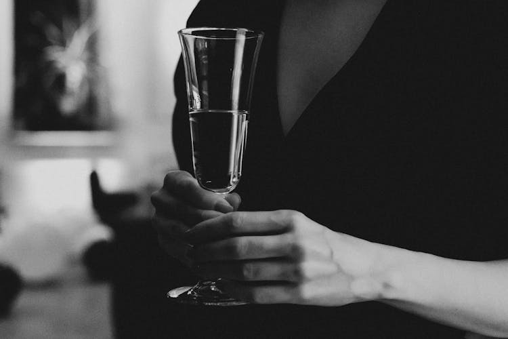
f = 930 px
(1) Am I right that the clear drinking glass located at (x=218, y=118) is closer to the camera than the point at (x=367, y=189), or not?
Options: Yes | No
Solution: Yes
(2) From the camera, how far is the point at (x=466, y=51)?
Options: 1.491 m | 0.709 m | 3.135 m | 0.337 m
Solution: 0.709 m
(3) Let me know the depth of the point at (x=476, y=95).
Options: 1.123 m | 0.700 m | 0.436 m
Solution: 0.700 m
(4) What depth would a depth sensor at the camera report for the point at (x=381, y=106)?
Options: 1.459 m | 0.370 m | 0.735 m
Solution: 0.735 m
